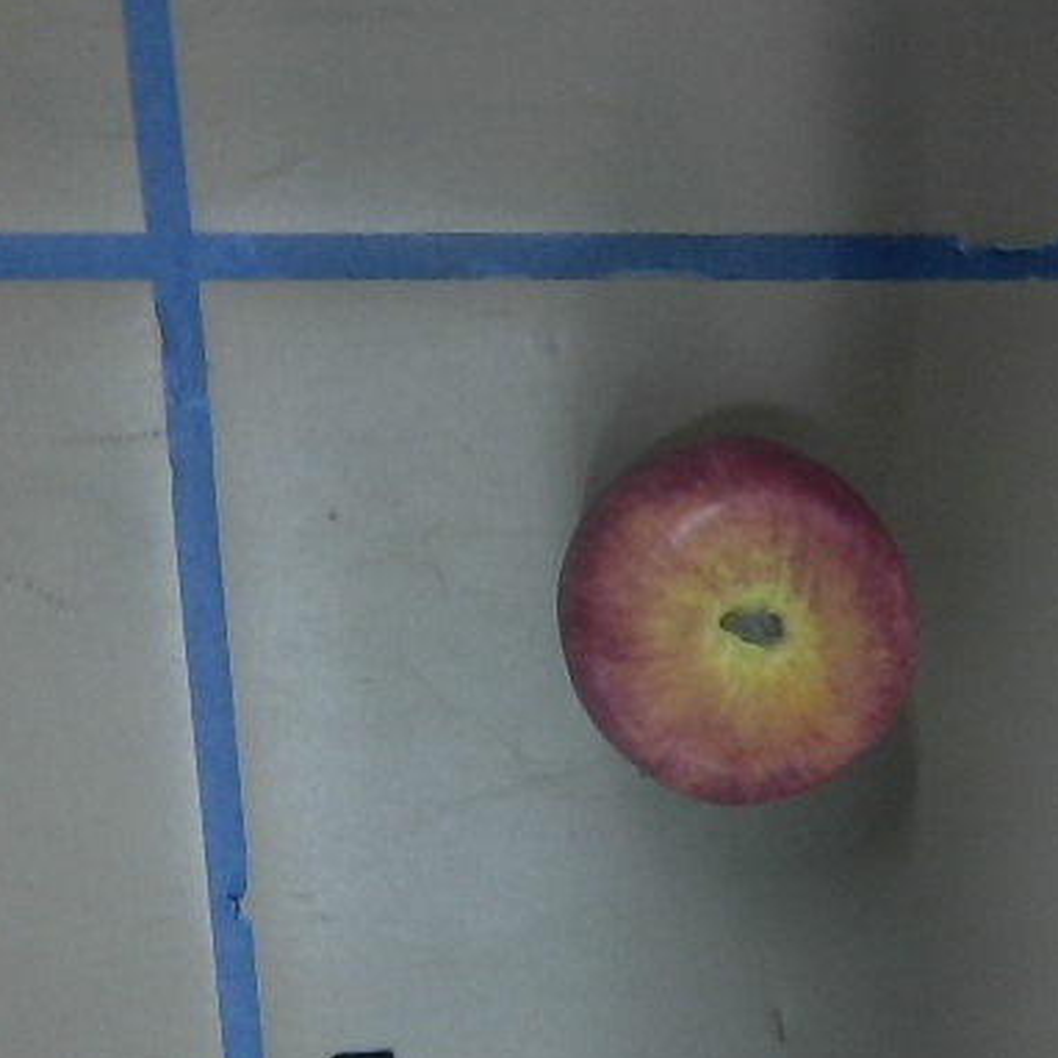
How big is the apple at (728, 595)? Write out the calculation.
True span ~ 7.2 cm
Edges: (680, 451), (794, 792)
Apparent span = sqrt((794 - 680)**2 + (792 - 451)**2) = 360 px
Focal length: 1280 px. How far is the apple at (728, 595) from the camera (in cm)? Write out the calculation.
Depth = focal length * true span / apparent span = 1280 * 7.2 / 360 = 25.6 cm
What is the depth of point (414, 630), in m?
0.308
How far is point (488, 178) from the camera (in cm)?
28.3
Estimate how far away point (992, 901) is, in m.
0.334
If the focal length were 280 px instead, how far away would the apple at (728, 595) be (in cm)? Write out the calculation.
Depth = focal length * true span / apparent span = 280 * 7.2 / 360 = 5.6 cm
